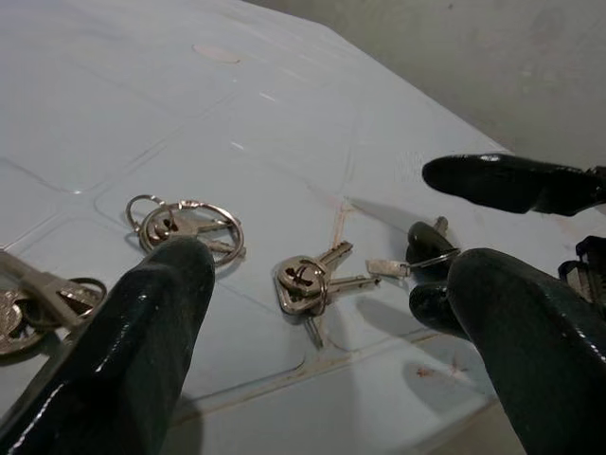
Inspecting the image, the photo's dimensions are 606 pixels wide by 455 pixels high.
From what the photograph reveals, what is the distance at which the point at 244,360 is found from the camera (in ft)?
0.433

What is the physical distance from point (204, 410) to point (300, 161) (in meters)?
0.190

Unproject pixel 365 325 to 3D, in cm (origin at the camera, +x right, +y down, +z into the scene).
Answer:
(2.5, 4.2, 16.7)

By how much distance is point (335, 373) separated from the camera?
5.58 inches

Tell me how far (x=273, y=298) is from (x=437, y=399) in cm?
7.6

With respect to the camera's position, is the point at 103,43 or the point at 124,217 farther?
the point at 103,43

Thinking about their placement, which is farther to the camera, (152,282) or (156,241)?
(156,241)

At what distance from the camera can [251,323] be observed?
146mm

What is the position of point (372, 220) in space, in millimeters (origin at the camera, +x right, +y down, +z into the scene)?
(41, -5, 242)

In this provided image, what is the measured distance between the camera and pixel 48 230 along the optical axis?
145mm

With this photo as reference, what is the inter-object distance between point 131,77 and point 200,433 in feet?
0.880

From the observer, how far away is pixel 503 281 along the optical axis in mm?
82

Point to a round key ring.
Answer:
(190, 228)

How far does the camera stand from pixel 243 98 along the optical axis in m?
0.336

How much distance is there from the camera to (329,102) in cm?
41.8

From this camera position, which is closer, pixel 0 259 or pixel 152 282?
pixel 152 282

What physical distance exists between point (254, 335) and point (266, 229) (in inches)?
2.55

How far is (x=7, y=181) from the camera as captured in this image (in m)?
0.158
